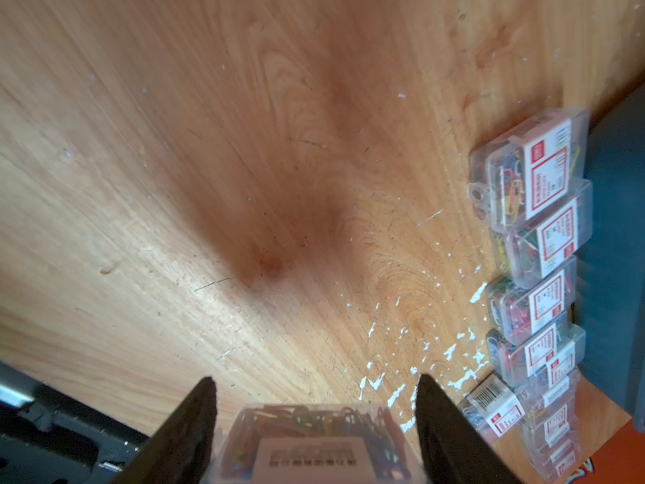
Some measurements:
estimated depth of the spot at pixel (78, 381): 5.4 in
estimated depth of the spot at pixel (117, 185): 4.4 in
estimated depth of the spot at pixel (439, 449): 2.9 in
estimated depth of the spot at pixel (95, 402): 5.6 in
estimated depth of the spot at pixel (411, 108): 5.8 in
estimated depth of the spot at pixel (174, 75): 4.1 in
